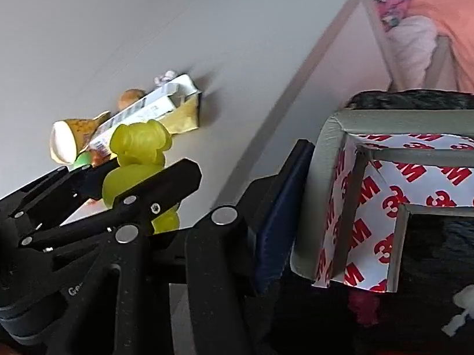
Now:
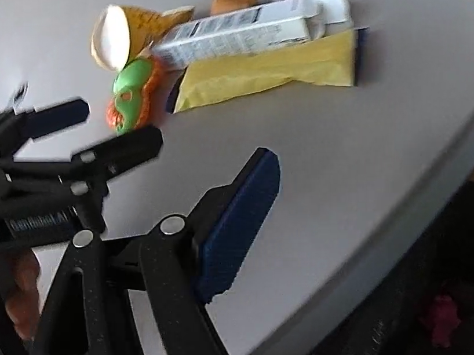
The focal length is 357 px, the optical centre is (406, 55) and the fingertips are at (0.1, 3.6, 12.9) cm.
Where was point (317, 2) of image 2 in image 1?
[176, 83]
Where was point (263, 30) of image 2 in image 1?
[148, 111]
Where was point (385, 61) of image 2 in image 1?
[220, 107]
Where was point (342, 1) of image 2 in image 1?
[189, 79]
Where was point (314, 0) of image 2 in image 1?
[174, 82]
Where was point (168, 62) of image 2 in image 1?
[101, 150]
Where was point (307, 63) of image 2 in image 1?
[171, 122]
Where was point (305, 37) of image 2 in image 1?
[173, 108]
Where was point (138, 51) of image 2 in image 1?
[81, 147]
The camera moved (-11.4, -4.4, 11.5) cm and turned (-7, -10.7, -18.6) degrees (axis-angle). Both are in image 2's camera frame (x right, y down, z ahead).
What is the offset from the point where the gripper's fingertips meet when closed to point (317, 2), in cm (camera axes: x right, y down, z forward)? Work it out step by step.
In image 1: (176, 83)
Lens distortion: too large to triangulate
Depth ~ 25.0 cm
Right of the camera ~ -6.4 cm
Down from the camera ~ -3.9 cm
From the fingertips = (right, down, depth) - fingertips = (-6.4, -3.9, 25.0) - (0.1, 3.6, 12.9) = (-6.5, -7.5, 12.1) cm
Would closing now pinch that exact spot? no
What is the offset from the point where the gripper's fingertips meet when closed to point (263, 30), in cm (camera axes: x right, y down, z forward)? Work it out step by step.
In image 1: (148, 111)
Lens distortion: too large to triangulate
Depth ~ 24.1 cm
Right of the camera ~ -10.3 cm
Down from the camera ~ -1.8 cm
From the fingertips = (right, down, depth) - fingertips = (-10.3, -1.8, 24.1) - (0.1, 3.6, 12.9) = (-10.4, -5.4, 11.2) cm
Would closing now pinch that exact spot? no
